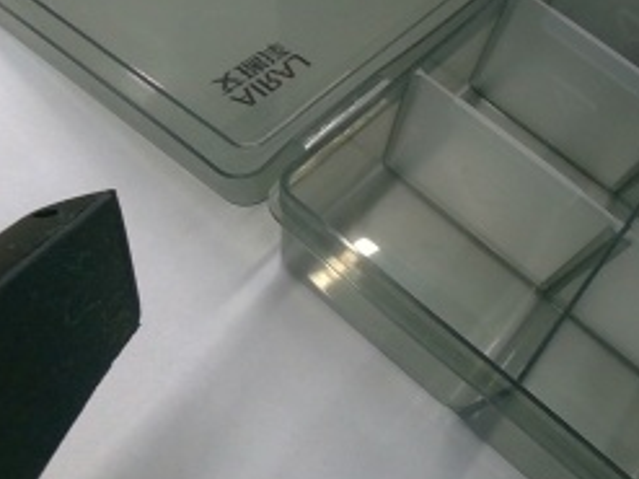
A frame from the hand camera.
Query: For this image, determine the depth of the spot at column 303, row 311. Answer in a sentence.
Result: Along the camera's viewing axis, the spot at column 303, row 311 is 15.2 centimeters out.
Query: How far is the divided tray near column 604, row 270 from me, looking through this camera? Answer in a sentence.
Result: The camera depth at the divided tray near column 604, row 270 is 13.5 centimeters.
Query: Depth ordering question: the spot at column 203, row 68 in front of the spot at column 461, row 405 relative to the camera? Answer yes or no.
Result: no
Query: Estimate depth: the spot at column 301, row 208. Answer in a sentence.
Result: The distance between the camera and the spot at column 301, row 208 comes out to 12.0 centimeters.
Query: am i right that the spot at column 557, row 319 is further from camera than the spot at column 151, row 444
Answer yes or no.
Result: yes
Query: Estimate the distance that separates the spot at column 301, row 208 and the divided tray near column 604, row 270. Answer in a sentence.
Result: Between the spot at column 301, row 208 and the divided tray near column 604, row 270, the distance is 7.8 centimeters.
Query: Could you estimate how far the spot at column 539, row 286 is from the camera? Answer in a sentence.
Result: In this image, the depth of the spot at column 539, row 286 is roughly 15.8 centimeters.
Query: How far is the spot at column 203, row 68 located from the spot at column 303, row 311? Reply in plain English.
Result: Straight-line distance, the spot at column 203, row 68 to the spot at column 303, row 311: 7.9 centimeters.
